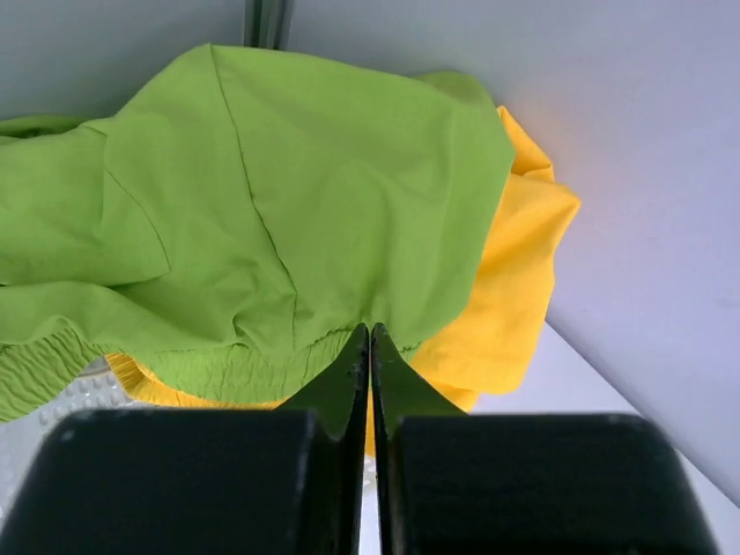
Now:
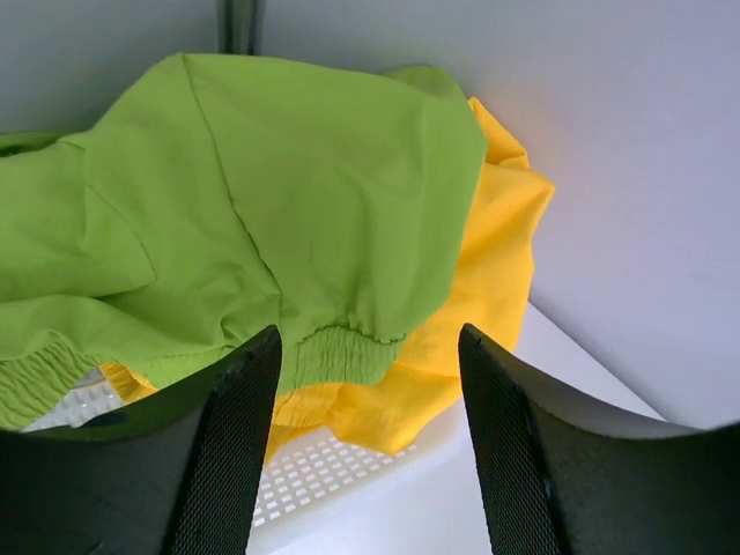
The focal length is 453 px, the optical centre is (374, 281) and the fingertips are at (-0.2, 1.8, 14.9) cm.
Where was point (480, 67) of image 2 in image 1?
[509, 74]
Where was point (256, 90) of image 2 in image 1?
[283, 86]
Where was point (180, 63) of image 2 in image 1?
[208, 53]
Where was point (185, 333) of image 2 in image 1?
[195, 328]
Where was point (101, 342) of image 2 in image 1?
[109, 332]
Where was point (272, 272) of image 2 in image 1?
[288, 271]
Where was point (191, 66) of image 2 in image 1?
[218, 58]
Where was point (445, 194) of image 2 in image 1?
[469, 202]
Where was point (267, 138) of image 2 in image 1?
[292, 134]
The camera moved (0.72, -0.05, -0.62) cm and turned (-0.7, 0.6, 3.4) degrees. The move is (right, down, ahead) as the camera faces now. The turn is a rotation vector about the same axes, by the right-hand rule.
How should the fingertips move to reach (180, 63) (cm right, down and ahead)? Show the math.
Match in image 1: (208, 53)
Lens distortion: small
Corrected for the turn = (208, 53) rotated by (0.7, -0.6, -3.4) degrees = (188, 56)
Disparity in x = 188 - 180 = 8 px, too small to triangulate
Depth by eye ≈ 27.9 cm
Right of the camera ≈ -12.0 cm
Down from the camera ≈ -13.6 cm
From the fingertips = (right, down, depth) - fingertips = (-12.0, -13.6, 27.9) - (-0.2, 1.8, 14.9) = (-11.8, -15.4, 13.0) cm
Would the fingertips close on that exact spot? no
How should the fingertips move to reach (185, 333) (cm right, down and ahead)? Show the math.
Match in image 1: (195, 328)
Lens distortion: small
Corrected for the turn = (195, 328) rotated by (0.7, -0.6, -3.4) degrees = (193, 333)
Disparity in x = 193 - 185 = 8 px, too small to triangulate
Depth by eye ≈ 26.3 cm
Right of the camera = (x - centre x) · depth / focal length = (185 - 374) · 26.3 / 453 = -11.0 cm
Down from the camera = (y - centre y) · depth / focal length = (333 - 281) · 26.3 / 453 = 3.0 cm
From the fingertips = (right, down, depth) - fingertips = (-11.0, 3.0, 26.3) - (-0.2, 1.8, 14.9) = (-10.8, 1.2, 11.4) cm
Would the fingertips close on that exact spot? no
